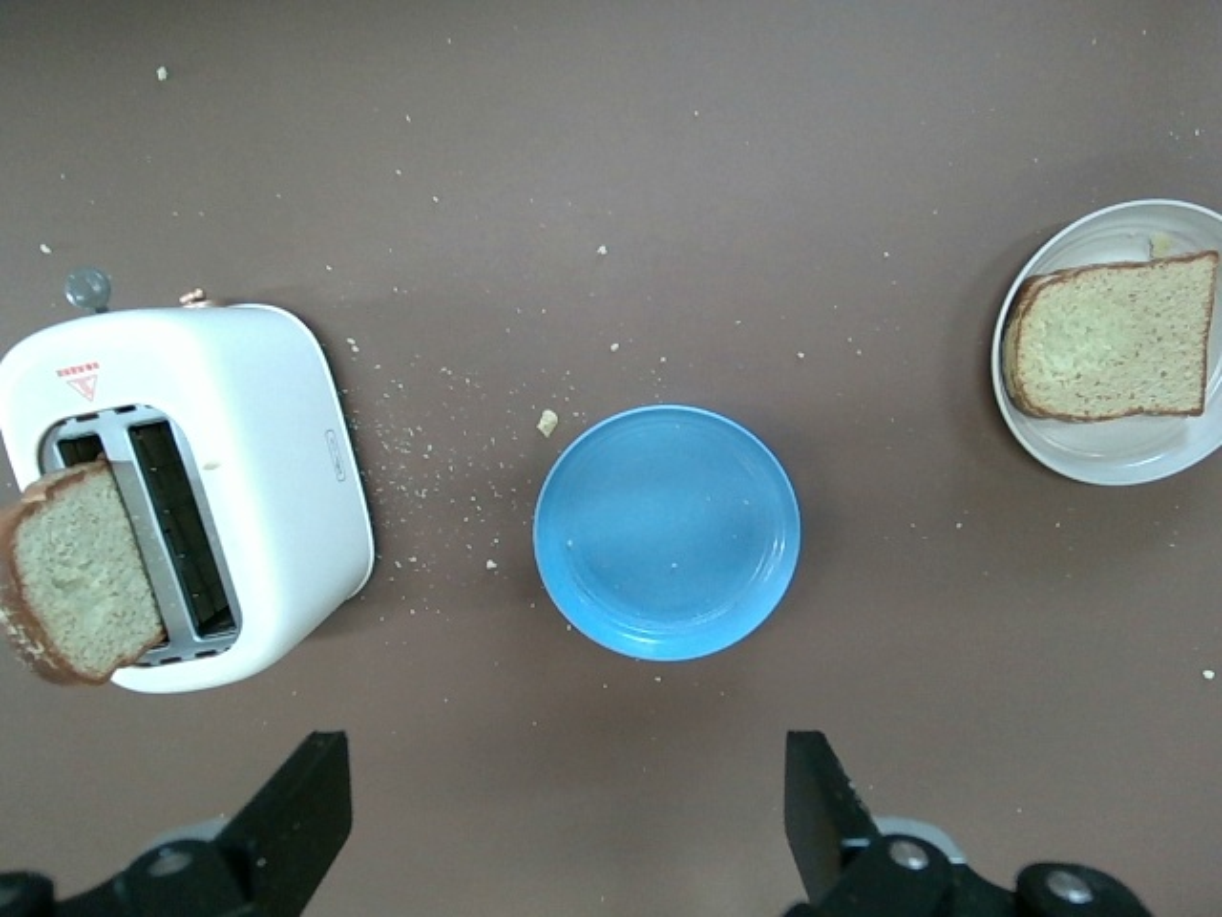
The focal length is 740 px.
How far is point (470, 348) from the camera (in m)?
0.547
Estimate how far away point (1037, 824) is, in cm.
61.6
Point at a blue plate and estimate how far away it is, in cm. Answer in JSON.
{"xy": [669, 526], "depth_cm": 56.4}
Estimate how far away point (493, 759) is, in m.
0.617
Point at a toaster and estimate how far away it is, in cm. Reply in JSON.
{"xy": [210, 405], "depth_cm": 40.0}
